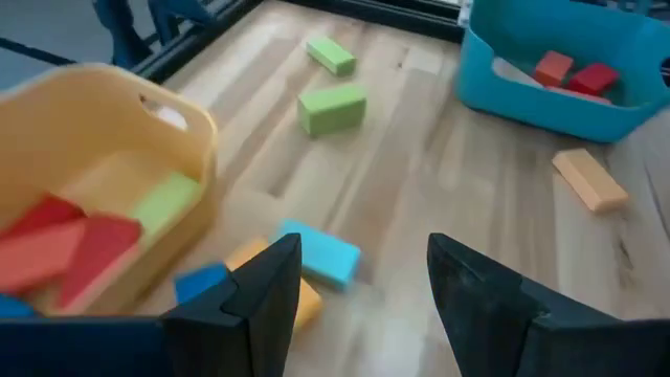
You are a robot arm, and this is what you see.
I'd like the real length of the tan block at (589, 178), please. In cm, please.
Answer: ~6.8cm.
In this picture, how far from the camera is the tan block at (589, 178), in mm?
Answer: ~301mm.
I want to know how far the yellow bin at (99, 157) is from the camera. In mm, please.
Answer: ~276mm.
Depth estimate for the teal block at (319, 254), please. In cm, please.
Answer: ~23.6cm.
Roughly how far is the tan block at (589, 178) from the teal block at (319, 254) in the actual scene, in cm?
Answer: ~25.3cm.
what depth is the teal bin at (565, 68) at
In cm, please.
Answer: ~38.2cm.
